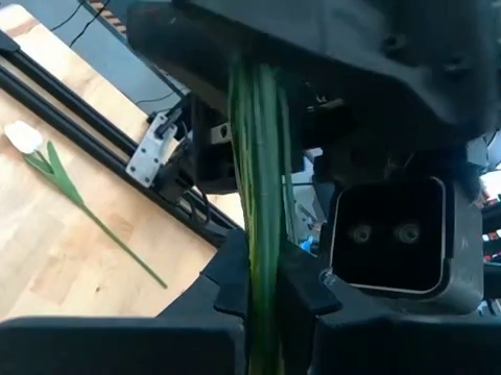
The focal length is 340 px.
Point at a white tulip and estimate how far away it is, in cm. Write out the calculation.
Pixel: (23, 136)
Endpoints: (10, 123), (37, 149)
Apparent size = sqrt((37 - 10)**2 + (149 - 123)**2) = 37 px
True size ~ 5.1 cm
Depth = focal length * true size / apparent size = 340 * 5.1 / 37 = 46.9 cm
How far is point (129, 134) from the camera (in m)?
0.633
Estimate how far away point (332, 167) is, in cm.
13.9
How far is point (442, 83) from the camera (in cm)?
8.3
